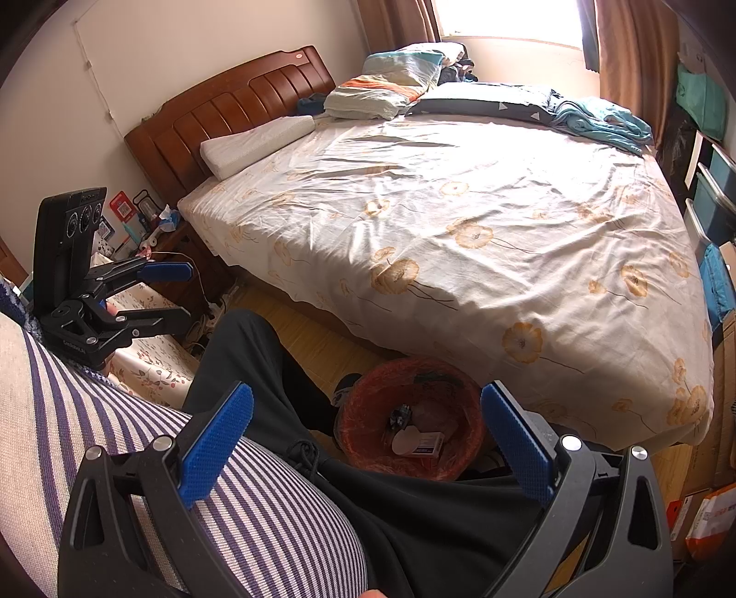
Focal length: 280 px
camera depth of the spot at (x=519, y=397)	17.6 in
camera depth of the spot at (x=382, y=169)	30.0 in
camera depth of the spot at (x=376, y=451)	25.6 in
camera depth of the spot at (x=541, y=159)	24.1 in
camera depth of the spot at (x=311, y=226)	25.8 in
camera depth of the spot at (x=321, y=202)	28.5 in
